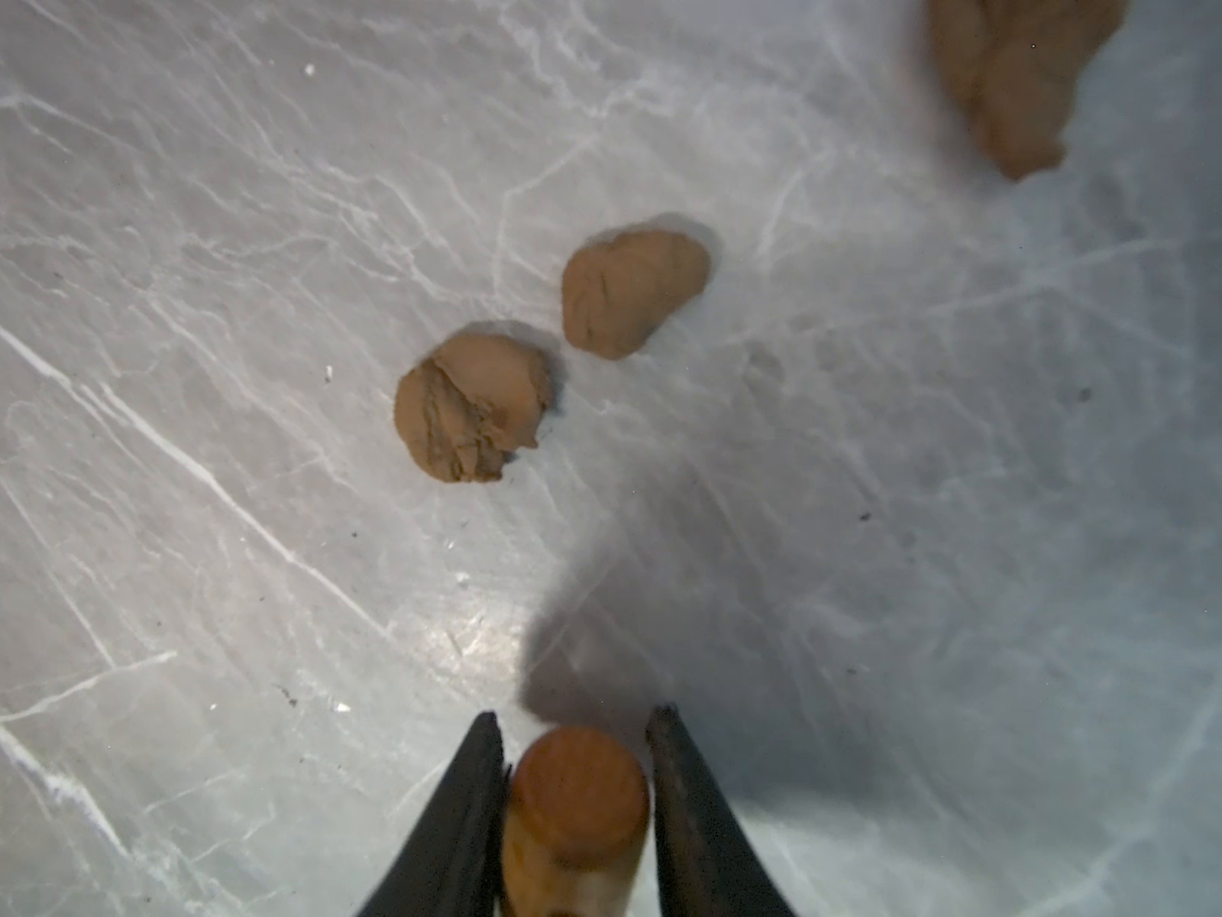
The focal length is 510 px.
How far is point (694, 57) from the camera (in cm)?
8.3
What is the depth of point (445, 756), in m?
0.112
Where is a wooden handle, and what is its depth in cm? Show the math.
Location: (577, 791)
Edge pixels: (505, 821), (647, 821)
Apparent size = 647 - 505 = 142 px
True size ~ 2.1 cm
Depth = focal length * true size / apparent size = 510 * 2.1 / 142 = 7.5 cm
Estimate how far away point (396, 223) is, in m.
0.097
